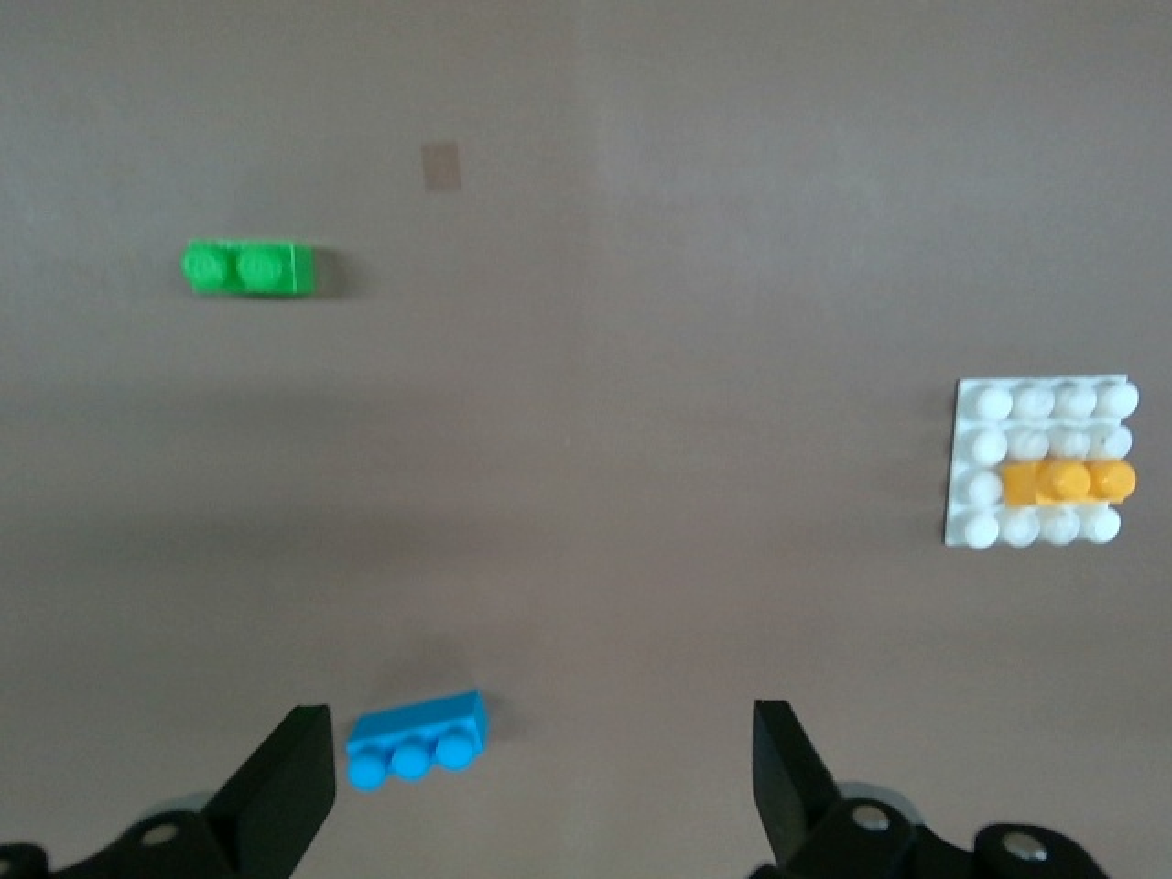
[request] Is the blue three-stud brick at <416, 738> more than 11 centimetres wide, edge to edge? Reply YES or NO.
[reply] NO
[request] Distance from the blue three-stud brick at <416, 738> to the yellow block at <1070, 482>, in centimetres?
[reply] They're about 48.5 centimetres apart.
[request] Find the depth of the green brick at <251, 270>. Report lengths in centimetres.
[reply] 41.7 centimetres.
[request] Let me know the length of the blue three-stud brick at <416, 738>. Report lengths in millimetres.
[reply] 99 millimetres.
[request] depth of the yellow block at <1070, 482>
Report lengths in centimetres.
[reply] The yellow block at <1070, 482> sits about 46.9 centimetres away.
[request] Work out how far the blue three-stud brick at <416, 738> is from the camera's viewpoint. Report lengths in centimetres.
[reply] It's 50.9 centimetres away.
